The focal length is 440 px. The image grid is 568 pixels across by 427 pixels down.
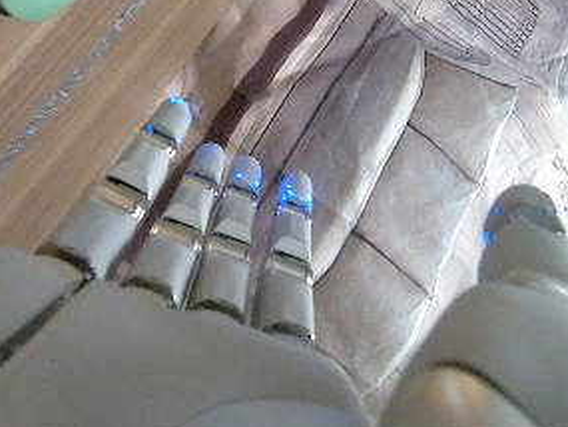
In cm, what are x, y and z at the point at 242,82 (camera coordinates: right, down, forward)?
(-6.1, -17.2, 62.6)

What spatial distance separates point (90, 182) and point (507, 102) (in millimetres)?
653

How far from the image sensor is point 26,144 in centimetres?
32.1

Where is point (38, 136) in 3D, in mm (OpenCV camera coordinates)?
(-192, -55, 334)

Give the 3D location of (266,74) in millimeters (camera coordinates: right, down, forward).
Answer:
(-28, -186, 640)

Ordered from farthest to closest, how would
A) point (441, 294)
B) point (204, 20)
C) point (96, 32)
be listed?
point (441, 294) → point (204, 20) → point (96, 32)

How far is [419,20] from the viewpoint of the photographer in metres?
0.78

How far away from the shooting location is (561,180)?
2.701ft

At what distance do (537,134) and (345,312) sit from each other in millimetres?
456

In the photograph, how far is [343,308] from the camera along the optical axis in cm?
57.9

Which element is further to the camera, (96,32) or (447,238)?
(447,238)

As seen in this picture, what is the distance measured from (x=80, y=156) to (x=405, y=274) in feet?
1.42

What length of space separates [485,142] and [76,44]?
0.61 meters

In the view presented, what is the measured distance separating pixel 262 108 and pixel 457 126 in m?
0.30

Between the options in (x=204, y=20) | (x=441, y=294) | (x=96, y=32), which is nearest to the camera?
(x=96, y=32)

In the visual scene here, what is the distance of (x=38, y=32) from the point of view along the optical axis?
248 millimetres

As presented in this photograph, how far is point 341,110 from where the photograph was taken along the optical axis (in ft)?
2.13

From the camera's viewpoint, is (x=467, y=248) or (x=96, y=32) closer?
(x=96, y=32)

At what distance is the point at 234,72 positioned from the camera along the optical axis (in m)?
0.63

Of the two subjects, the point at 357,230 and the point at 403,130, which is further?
the point at 403,130

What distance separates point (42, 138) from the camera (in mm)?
342

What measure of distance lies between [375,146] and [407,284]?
182 millimetres

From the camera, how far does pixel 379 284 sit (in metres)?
0.59
